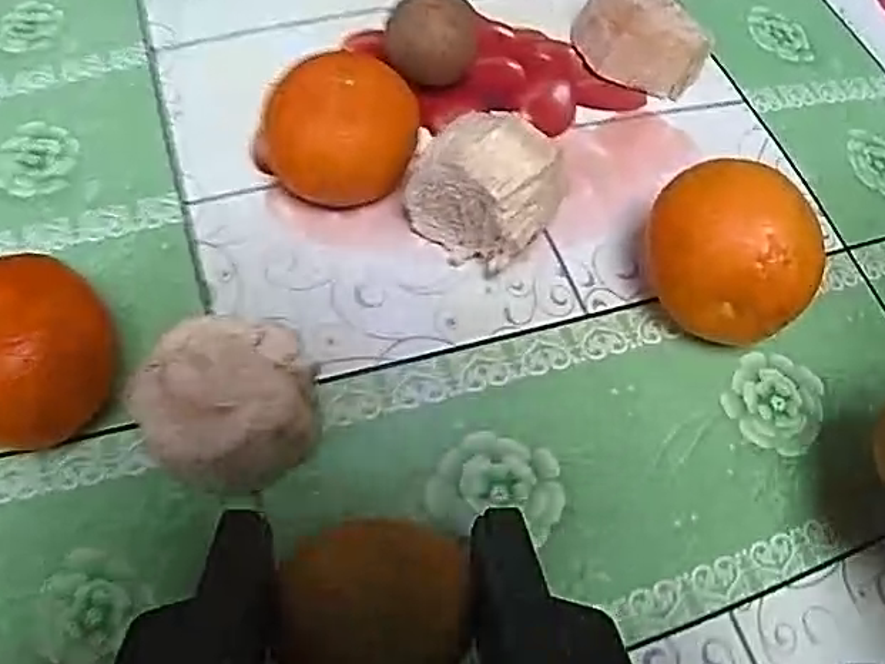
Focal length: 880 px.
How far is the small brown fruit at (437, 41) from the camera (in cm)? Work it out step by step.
Actual size ≈ 2.1 cm
Edge pixels: (399, 2), (466, 70)
Size in the image = √((466 - 399)² + (70 - 2)²) = 95 px
Distance from the camera = focal length × actual size / size in the image = 880 × 2.1 / 95 = 19.5 cm
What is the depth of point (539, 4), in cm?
21.4
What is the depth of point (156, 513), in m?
0.137
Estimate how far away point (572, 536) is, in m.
0.138
